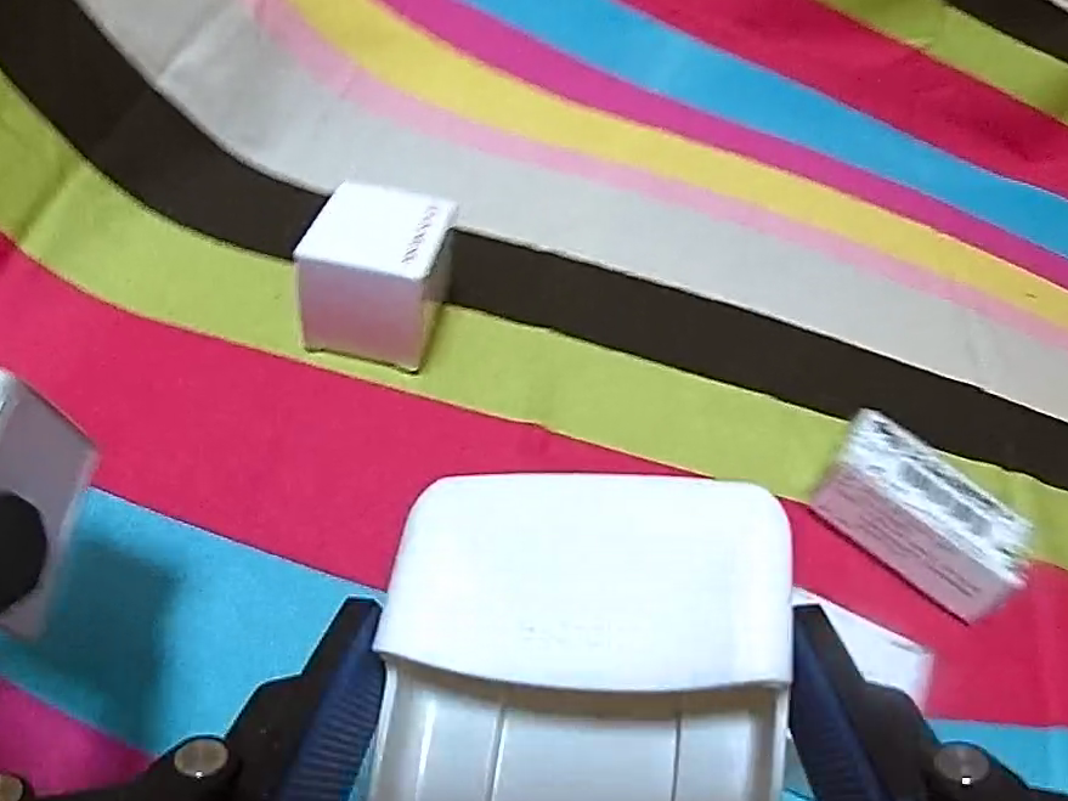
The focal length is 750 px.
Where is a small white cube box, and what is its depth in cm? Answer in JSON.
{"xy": [374, 287], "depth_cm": 21.0}
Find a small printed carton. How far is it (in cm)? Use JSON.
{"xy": [921, 518], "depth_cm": 21.2}
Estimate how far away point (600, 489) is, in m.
0.109
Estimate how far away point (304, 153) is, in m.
0.283
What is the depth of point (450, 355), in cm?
24.0
